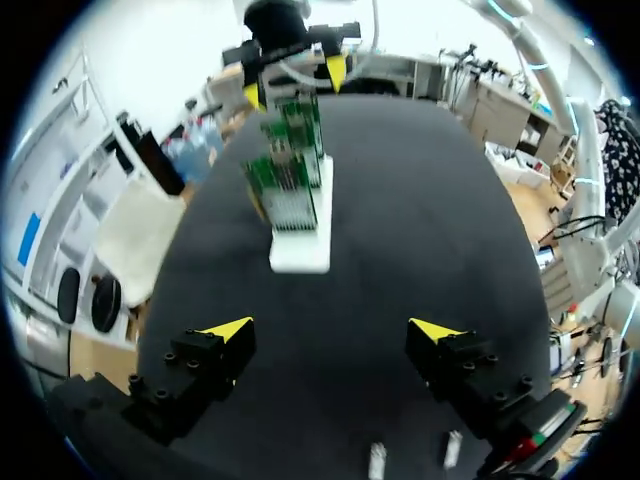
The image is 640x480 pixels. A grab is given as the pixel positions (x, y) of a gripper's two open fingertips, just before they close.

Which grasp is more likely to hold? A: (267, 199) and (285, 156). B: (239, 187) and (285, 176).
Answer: A

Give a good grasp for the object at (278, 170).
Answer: [[242, 183], [316, 169]]

